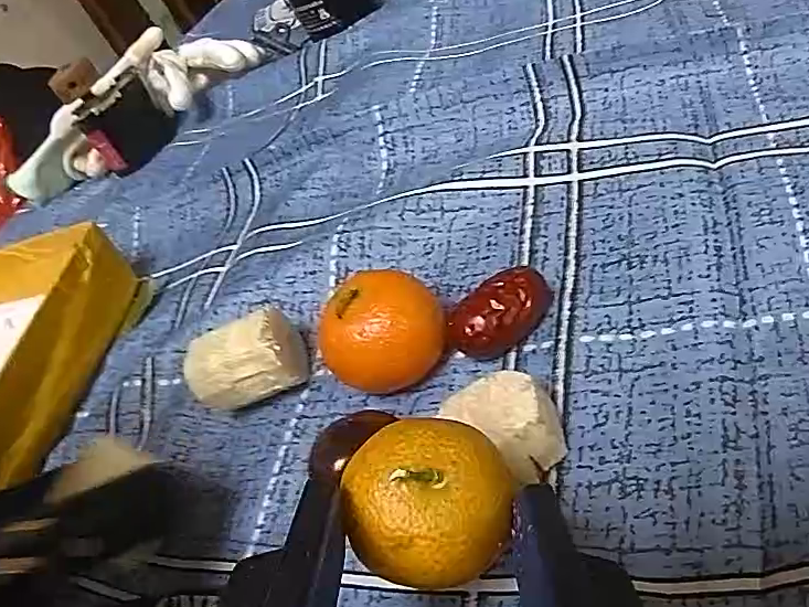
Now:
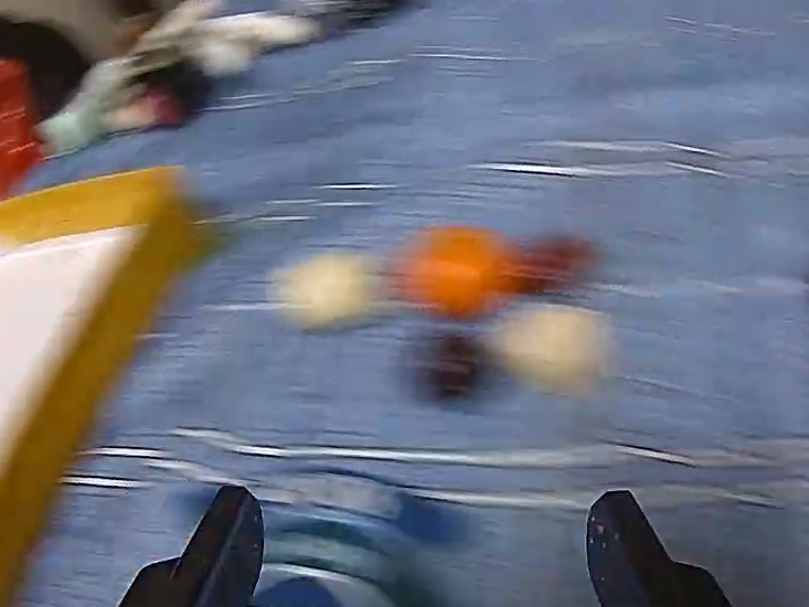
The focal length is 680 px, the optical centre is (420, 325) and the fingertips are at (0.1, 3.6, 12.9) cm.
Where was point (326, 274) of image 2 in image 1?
[243, 340]
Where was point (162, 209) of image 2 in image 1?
[88, 270]
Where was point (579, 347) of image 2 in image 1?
[524, 430]
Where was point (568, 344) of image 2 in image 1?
[510, 427]
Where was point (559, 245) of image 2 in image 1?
[514, 282]
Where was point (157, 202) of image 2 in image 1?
[83, 263]
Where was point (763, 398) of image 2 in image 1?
[783, 488]
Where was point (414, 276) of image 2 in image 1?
[334, 338]
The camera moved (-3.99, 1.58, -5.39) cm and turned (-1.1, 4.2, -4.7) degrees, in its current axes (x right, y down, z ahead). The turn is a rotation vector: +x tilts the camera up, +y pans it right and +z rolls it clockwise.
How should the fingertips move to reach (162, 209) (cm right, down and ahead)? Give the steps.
Same point in image 1: (88, 270)
Lens distortion: too large to triangulate
Estimated depth ≈ 32.2 cm
Right of the camera ≈ -13.0 cm
Down from the camera ≈ -5.9 cm
Offset = (right, down, depth) − fingertips = (-13.0, -5.9, 32.2) − (0.1, 3.6, 12.9) = (-13.1, -9.5, 19.3) cm
Between the fingers? no
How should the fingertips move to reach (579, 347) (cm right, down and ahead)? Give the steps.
Same point in image 1: (524, 430)
Lens distortion: small
Corrected for the turn = (524, 430) rotated by (1.1, -4.2, 4.7) degrees = (465, 422)
Shift in x = 465 − 579 = -114 px
Pixels from centre = 465 − 420 = 45 px
Depth = (focal length × move right − pixels from centre × move ahead) / shift = (680 × (-3.99) − 45 × (-5.39)) / (-114) = (-2713.2 − (-242.55)) / (-114) = -2470.65 / (-114) = 21.7 cm
Right of the camera = (x − centre x) × depth / focal length = (579 − 420) × 21.7 / 680 = 5.1 cm
Down from the camera = (y − centre y) × depth / focal length = (347 − 325) × 21.7 / 680 = 0.7 cm
Offset = (right, down, depth) − fingertips = (5.1, 0.7, 21.7) − (0.1, 3.6, 12.9) = (5.0, -2.9, 8.8) cm
Between the fingers? no
